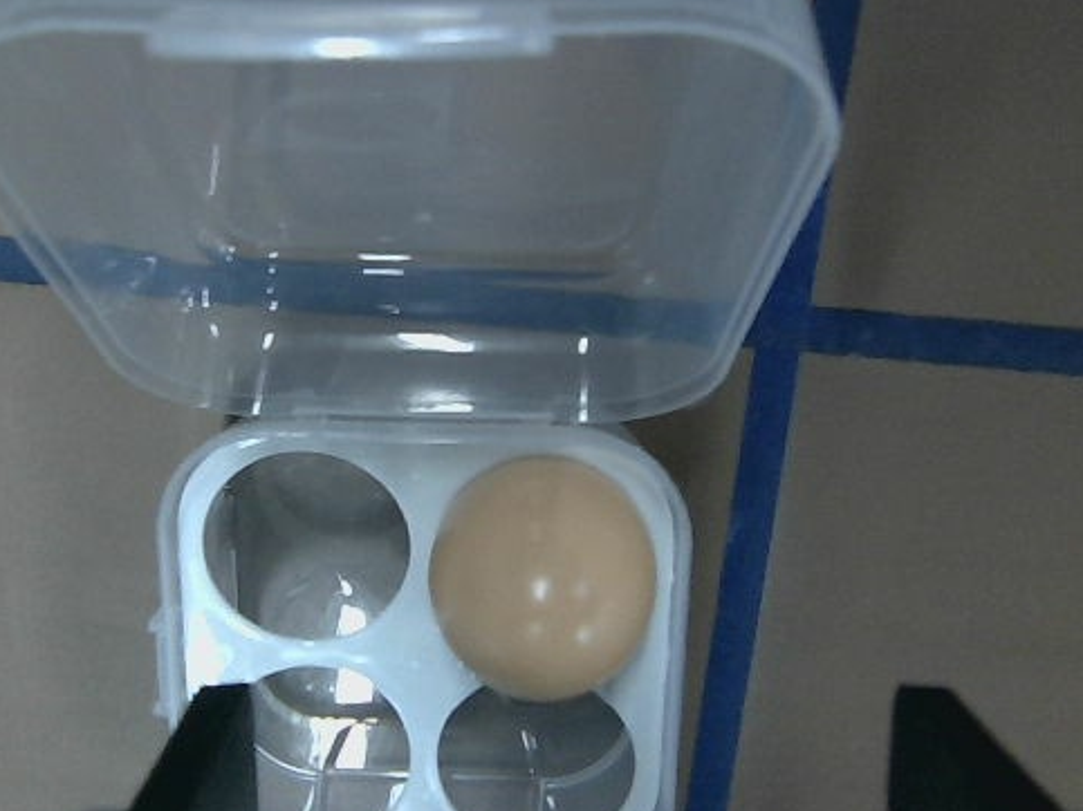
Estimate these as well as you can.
Prompt: Is the breadth of the brown egg at [543, 563] smaller than 2.4 in?
Response: yes

